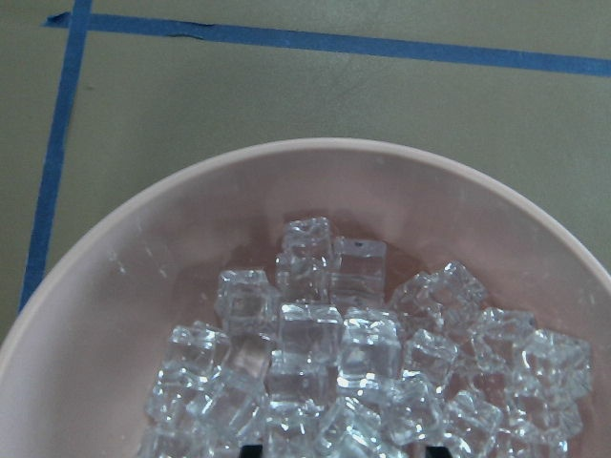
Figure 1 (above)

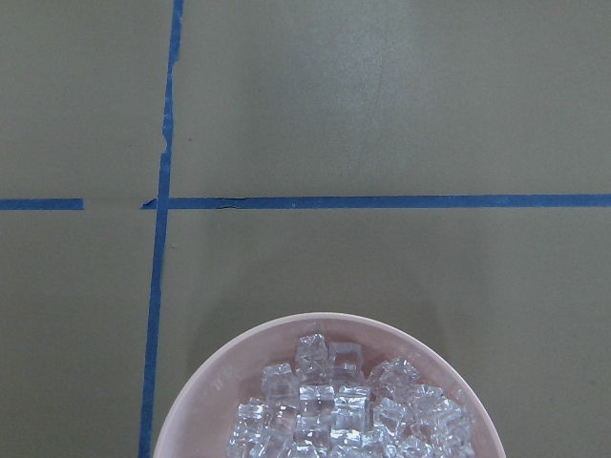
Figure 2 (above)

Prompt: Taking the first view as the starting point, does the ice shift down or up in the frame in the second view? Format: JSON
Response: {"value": "down"}

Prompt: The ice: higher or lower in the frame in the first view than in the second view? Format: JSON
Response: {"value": "higher"}

